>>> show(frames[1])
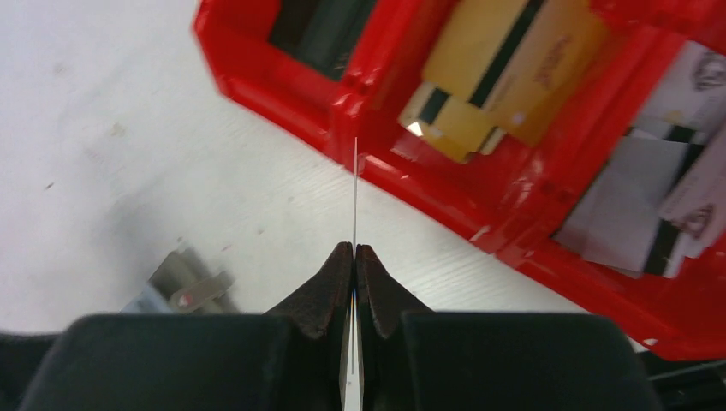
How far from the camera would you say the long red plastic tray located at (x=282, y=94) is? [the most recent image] Relative to the camera, the long red plastic tray located at (x=282, y=94) sits at a depth of 277 millimeters.
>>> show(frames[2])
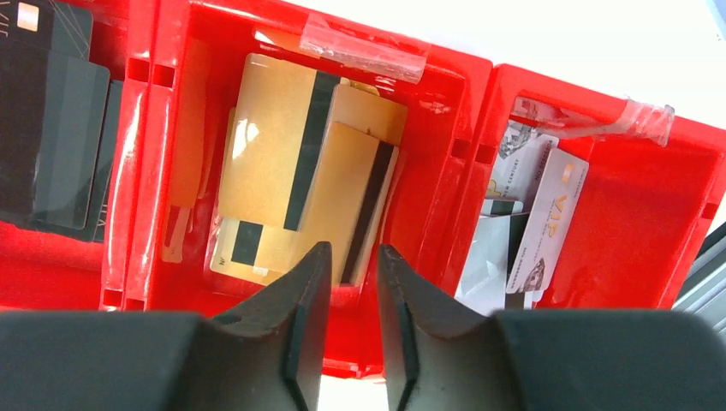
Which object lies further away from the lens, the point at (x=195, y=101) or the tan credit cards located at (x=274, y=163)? In this photo, of the point at (x=195, y=101) and the tan credit cards located at (x=274, y=163), the more distant one is the tan credit cards located at (x=274, y=163).
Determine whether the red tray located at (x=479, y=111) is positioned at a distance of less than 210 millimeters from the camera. Yes
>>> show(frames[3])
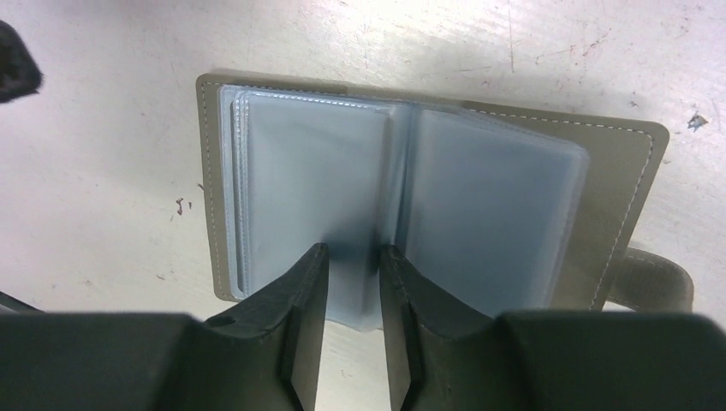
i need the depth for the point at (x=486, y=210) The point at (x=486, y=210) appears at a camera distance of 129 millimeters.
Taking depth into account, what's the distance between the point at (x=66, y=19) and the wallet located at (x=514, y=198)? The direct distance between the point at (x=66, y=19) and the wallet located at (x=514, y=198) works out to 189 millimeters.
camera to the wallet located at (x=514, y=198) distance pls Looking through the camera, the wallet located at (x=514, y=198) is about 124 millimeters away.
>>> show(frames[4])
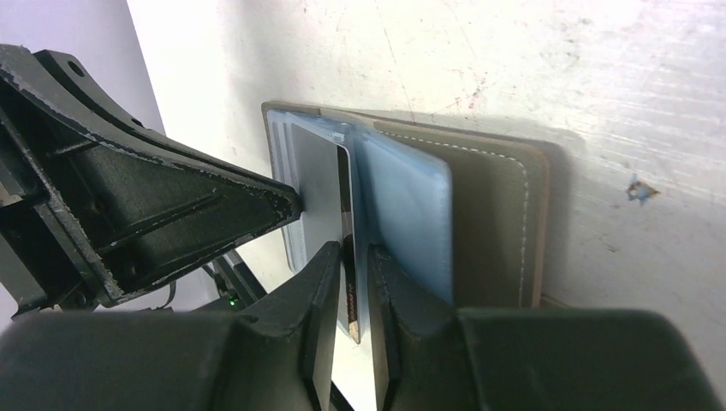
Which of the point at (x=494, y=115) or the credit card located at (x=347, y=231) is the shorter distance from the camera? Of the credit card located at (x=347, y=231) and the point at (x=494, y=115), the one nearer the lens is the point at (x=494, y=115).
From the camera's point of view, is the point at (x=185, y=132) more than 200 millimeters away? Yes
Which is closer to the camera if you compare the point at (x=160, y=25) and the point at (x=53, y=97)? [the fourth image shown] The nearer to the camera, of the point at (x=160, y=25) and the point at (x=53, y=97), is the point at (x=53, y=97).
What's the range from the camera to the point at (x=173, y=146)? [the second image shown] The point at (x=173, y=146) lies at roughly 135 millimeters from the camera.
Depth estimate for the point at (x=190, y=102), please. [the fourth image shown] Looking through the camera, the point at (x=190, y=102) is about 342 millimeters away.
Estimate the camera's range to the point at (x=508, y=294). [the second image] In camera coordinates, the point at (x=508, y=294) has a depth of 233 millimeters.
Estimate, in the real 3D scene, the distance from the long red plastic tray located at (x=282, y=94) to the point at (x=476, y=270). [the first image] The segment joining the long red plastic tray located at (x=282, y=94) and the point at (x=476, y=270) has a length of 198 millimeters.
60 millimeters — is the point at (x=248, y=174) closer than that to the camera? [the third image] No
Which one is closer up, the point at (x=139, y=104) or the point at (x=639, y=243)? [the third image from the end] Of the point at (x=139, y=104) and the point at (x=639, y=243), the shallower in depth is the point at (x=139, y=104).
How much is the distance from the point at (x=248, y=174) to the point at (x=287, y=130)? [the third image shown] Going straight from the point at (x=248, y=174) to the point at (x=287, y=130) covers 25 millimeters.
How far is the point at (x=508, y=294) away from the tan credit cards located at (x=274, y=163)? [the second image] The distance of the point at (x=508, y=294) from the tan credit cards located at (x=274, y=163) is about 163 millimeters.
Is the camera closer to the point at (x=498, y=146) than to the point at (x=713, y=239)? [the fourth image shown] No
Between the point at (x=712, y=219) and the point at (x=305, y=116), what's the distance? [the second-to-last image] A string stretched from the point at (x=712, y=219) to the point at (x=305, y=116) would measure 147 millimeters.
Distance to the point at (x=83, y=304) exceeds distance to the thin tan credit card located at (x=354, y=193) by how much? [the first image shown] Subtracting the depth of the thin tan credit card located at (x=354, y=193) from that of the point at (x=83, y=304) gives 119 millimeters.
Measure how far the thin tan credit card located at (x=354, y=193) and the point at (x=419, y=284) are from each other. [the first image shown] A straight line from the thin tan credit card located at (x=354, y=193) to the point at (x=419, y=284) would be 90 millimeters long.
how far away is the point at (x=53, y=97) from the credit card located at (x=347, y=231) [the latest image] The Euclidean distance from the credit card located at (x=347, y=231) to the point at (x=53, y=97) measures 115 millimeters.
